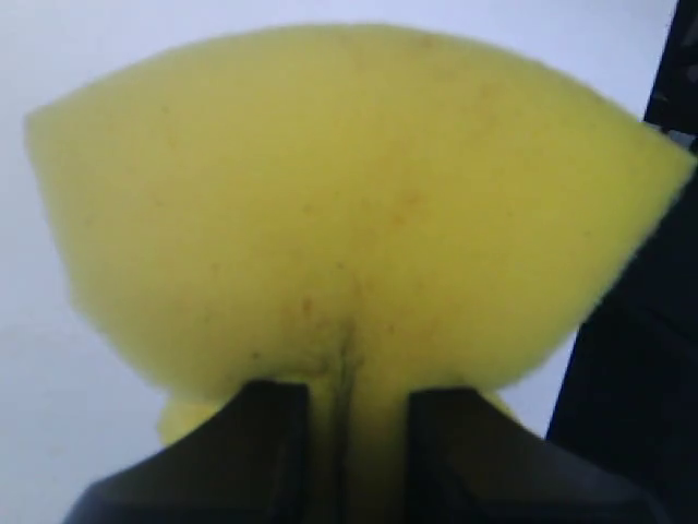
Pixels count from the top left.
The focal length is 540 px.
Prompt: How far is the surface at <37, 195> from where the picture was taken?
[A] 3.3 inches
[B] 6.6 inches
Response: B

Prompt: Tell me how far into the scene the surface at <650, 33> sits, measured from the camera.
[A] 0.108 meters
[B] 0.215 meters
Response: B

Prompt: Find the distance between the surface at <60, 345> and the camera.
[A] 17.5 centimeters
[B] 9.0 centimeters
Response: A

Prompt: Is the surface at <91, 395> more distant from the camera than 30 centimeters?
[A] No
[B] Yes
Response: A

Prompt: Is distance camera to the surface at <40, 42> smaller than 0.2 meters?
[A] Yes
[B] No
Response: A

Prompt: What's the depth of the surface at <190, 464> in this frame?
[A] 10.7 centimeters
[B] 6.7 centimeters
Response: B

